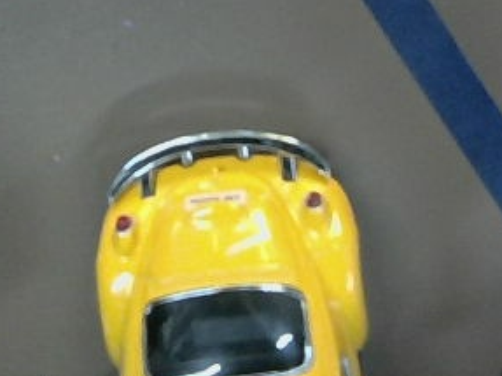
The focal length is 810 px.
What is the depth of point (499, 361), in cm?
16.3
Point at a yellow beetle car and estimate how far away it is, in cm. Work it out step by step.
Location: (233, 313)
Opposite edges: (106, 344), (365, 322)
Apparent size = √((365 - 106)² + (344 - 322)²) = 260 px
Real size ≈ 4.6 cm
Distance = focal length × real size / apparent size = 810 × 4.6 / 260 = 14.3 cm
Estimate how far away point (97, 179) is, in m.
0.162
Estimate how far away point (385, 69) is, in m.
0.154
